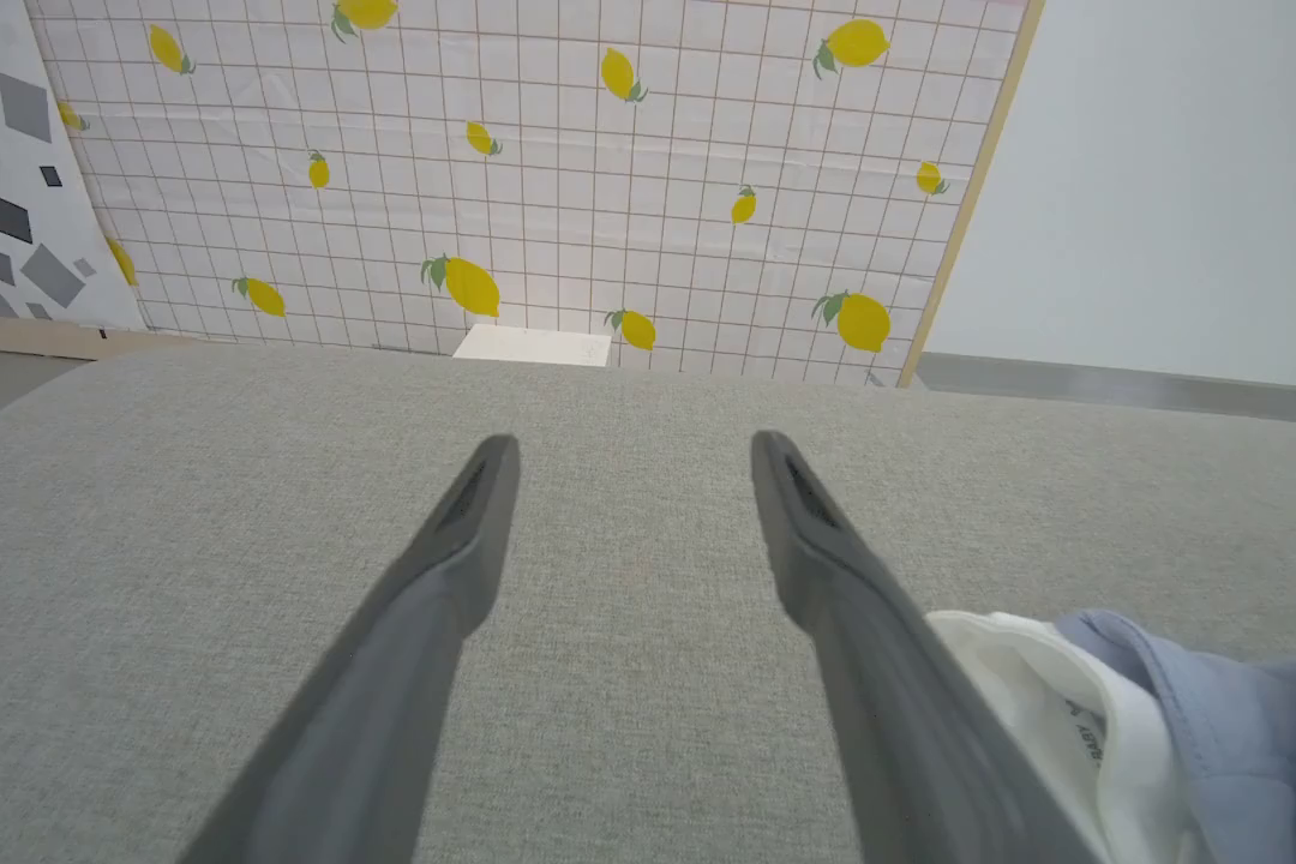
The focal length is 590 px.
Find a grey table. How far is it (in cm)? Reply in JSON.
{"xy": [147, 539], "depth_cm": 24.2}
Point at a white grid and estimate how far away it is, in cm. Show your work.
Pixel: (567, 157)
Endpoints: (90, 192), (967, 192)
Size in pixels = 967 − 90 = 877 px
Physical size ≈ 116.2 cm
Distance = focal length × physical size / size in pixels = 590 × 116.2 / 877 = 78.2 cm
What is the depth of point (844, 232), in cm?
75.0
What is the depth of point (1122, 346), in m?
0.98
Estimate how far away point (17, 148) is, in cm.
76.9
